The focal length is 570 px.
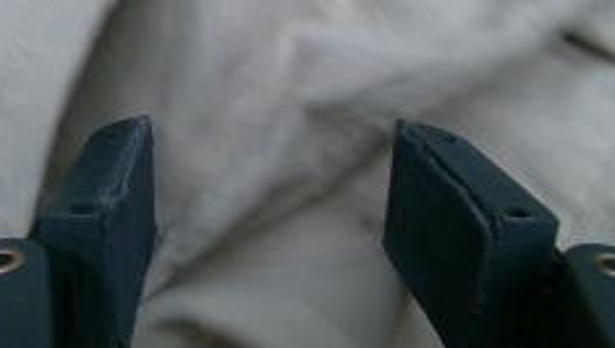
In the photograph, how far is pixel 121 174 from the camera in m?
0.08

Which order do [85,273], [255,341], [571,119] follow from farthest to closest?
[571,119], [255,341], [85,273]

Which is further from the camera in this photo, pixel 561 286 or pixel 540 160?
pixel 540 160

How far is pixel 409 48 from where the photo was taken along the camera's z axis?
125mm

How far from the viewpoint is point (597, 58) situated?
5.41 inches

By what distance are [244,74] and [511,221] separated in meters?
0.07

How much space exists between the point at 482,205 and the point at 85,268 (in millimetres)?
52

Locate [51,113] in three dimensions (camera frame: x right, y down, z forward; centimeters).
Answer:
(-4.7, -1.1, 9.8)

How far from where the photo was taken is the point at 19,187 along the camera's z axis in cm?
9.4

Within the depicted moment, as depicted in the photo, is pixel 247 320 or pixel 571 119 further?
pixel 571 119

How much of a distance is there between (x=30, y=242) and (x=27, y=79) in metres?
0.04

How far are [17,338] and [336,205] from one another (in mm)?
79

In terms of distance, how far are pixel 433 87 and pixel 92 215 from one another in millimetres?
79

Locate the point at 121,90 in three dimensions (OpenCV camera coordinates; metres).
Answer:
(-0.041, -0.018, 0.119)

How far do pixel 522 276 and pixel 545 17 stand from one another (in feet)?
0.25

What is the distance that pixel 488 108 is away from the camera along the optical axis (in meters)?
0.13

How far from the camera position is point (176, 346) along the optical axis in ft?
0.34

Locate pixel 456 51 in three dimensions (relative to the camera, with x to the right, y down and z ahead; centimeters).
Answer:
(3.1, -2.6, 12.5)

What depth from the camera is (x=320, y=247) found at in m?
0.12

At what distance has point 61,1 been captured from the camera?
107 millimetres

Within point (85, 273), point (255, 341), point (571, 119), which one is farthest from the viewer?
point (571, 119)

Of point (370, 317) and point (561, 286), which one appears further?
point (370, 317)

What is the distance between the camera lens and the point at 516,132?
12.5 cm
